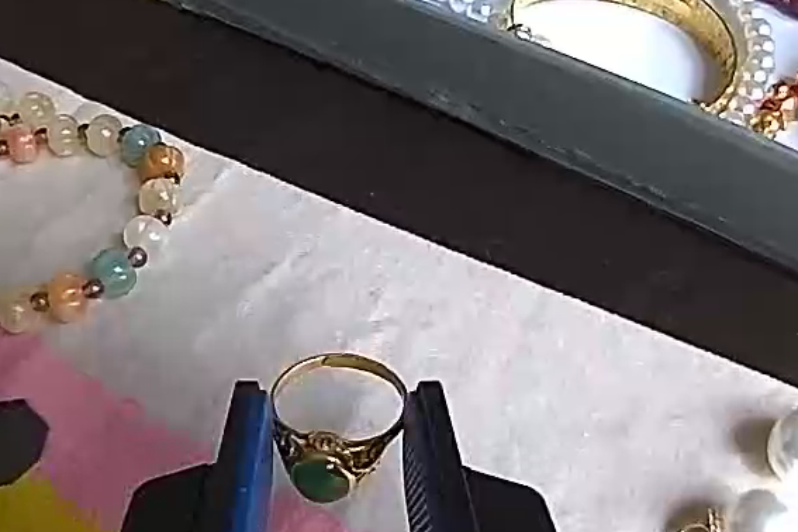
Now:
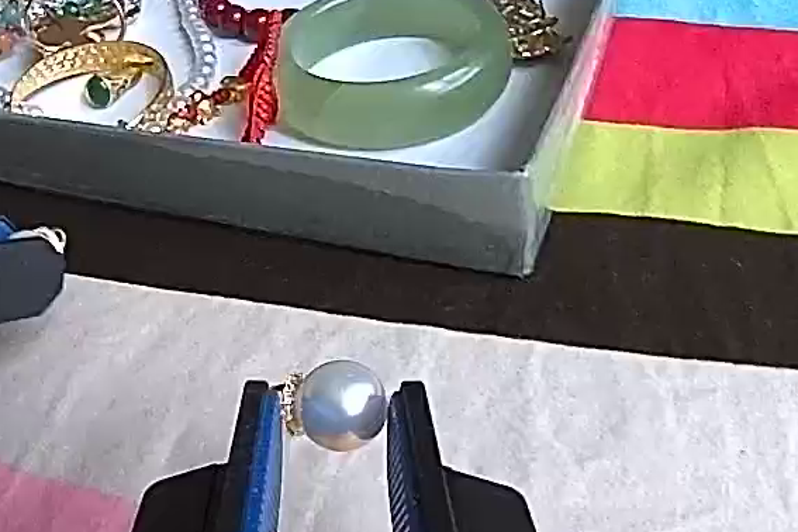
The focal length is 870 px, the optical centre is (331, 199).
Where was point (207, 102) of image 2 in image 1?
[792, 100]
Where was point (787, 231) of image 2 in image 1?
out of view
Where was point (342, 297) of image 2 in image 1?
out of view
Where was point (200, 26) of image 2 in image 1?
out of view
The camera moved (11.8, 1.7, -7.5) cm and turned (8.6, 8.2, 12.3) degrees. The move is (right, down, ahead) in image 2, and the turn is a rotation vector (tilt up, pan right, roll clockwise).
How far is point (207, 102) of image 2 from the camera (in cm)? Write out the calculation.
Same point in image 1: (792, 100)
Lens distortion: too large to triangulate
Depth by eye ≈ 27.8 cm
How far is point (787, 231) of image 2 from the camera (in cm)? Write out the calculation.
Same point in image 1: out of view, so can't triangulate
Depth by eye ≈ 20.2 cm
